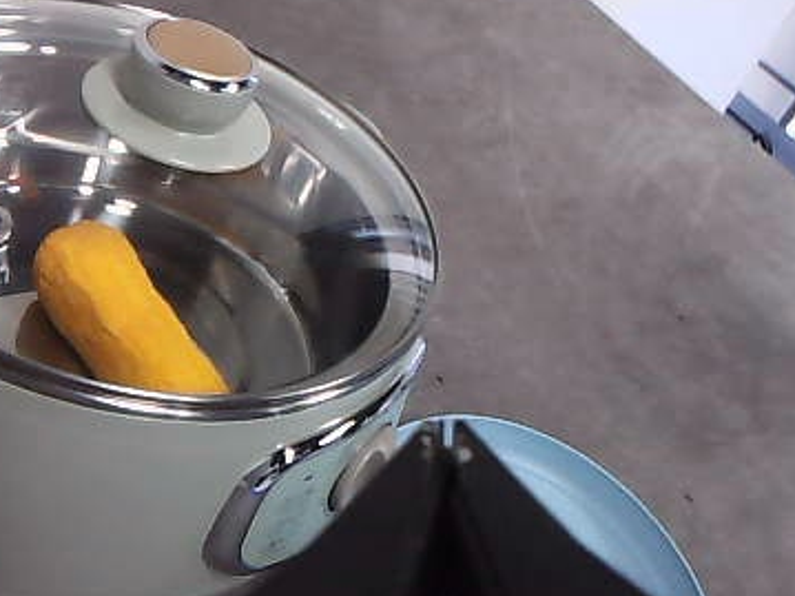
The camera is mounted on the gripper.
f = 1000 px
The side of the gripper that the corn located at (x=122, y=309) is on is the left.
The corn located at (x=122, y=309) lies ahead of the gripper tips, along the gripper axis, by 10in.
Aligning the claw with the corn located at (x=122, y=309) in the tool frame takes 5in left and 3in down.
